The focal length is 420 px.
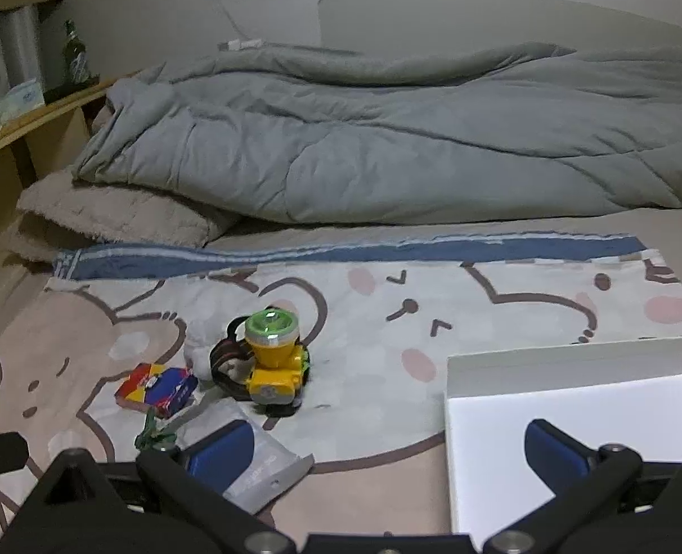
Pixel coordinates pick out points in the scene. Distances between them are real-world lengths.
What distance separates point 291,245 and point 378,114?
29.4 cm

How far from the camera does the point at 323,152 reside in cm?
69.5

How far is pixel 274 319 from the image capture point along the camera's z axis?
0.388 m

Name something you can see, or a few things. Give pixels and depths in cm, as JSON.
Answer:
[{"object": "open white box", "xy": [580, 396], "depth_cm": 33.0}, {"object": "pouch", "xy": [266, 469], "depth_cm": 30.9}, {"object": "headlamp", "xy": [270, 362], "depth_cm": 38.2}]

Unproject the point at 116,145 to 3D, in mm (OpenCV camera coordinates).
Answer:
(-383, -227, 614)

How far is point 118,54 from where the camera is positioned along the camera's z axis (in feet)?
3.587

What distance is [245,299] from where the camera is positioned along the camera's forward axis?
519 mm

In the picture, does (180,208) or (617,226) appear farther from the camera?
(180,208)

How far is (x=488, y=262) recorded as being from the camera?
493 mm

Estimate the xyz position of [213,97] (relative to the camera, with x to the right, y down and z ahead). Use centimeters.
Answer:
(-26.8, -37.0, 77.9)

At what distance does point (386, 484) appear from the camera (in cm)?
30.0

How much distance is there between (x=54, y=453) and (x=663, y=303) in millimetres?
731

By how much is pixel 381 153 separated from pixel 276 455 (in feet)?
1.686

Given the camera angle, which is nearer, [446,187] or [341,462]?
[341,462]

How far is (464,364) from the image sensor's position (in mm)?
342

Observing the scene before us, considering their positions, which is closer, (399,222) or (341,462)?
(341,462)

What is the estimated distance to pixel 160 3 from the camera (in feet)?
3.284

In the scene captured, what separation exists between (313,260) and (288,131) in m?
0.313
